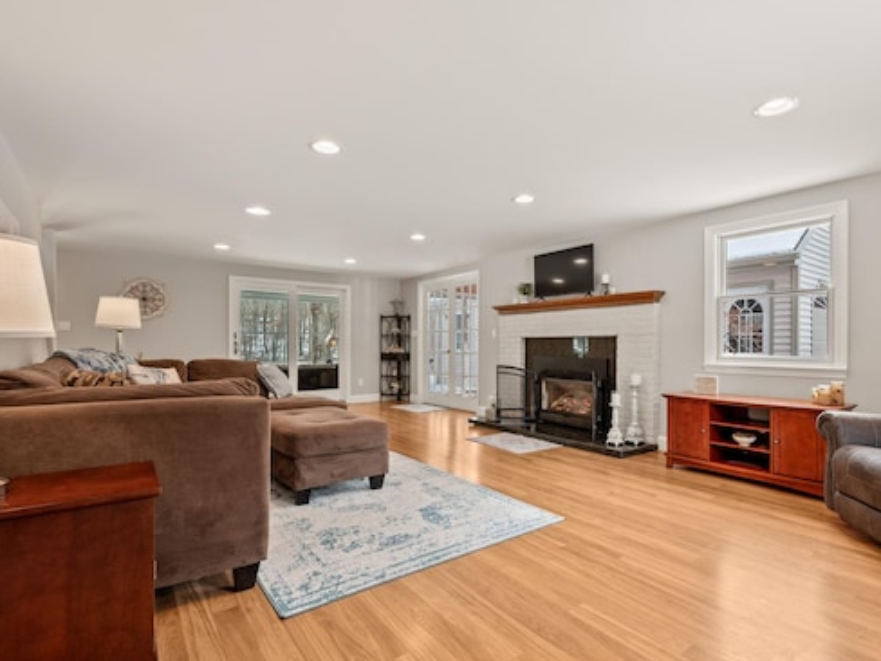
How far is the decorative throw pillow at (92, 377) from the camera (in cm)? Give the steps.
Edge pixels: (64, 377), (127, 377)
Actual size ≈ 30.4 cm
Size in pixels = 127 − 64 = 63 px
Focal length ≈ 480 px
Depth = focal length × actual size ÷ size in pixels = 480 × 30.4 ÷ 63 = 231.6 cm
